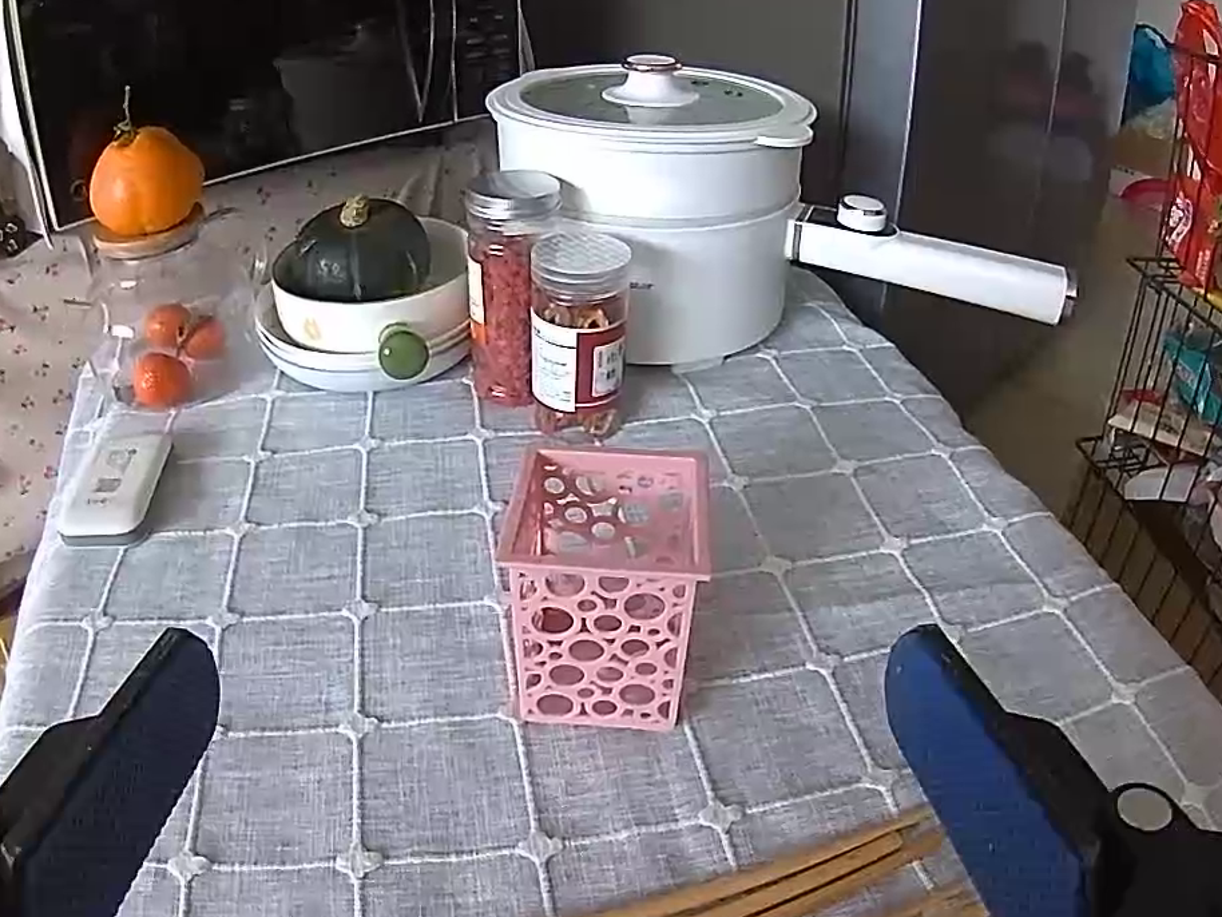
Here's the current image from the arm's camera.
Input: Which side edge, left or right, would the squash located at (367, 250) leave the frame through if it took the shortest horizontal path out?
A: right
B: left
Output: B
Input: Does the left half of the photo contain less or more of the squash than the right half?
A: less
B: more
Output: B
